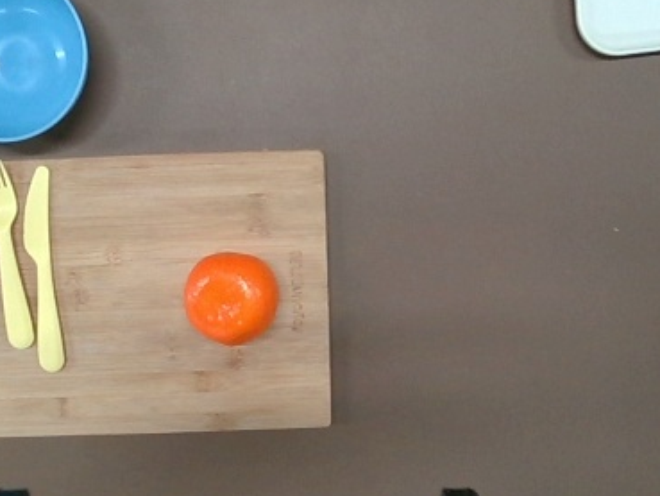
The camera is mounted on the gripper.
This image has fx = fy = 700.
Pulling the board at (x=131, y=389) to centre it in the picture: is the leading edge its left or right side?
=> right
The board at (x=131, y=389) should sit in the middle of the final image. Adding canvas is not allowed, only trimming: which side, right or left?
=> right
